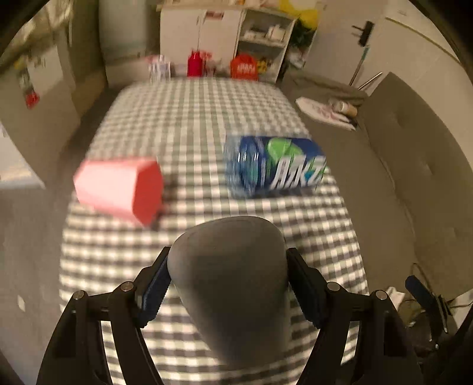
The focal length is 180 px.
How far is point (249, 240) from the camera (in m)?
0.089
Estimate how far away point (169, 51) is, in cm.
117.6
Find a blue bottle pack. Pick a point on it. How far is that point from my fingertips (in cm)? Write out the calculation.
Where the fingertips would meet: pixel (229, 249), depth ≈ 13.1 cm
Blue bottle pack: pixel (262, 165), depth ≈ 17.4 cm
Forward = object depth - fingertip depth = 17.4 - 13.1 = 4.3 cm
Right of the fingertips ≈ 3.2 cm
Down from the fingertips ≈ -7.1 cm
Distance = √(forward² + right² + down²) = √(4.3² + 3.2² + (-7.1)²) = 8.9 cm
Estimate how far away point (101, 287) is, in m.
0.145
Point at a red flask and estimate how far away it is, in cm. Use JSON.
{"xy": [194, 62], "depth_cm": 105.9}
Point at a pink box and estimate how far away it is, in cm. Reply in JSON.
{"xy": [125, 189], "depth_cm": 14.2}
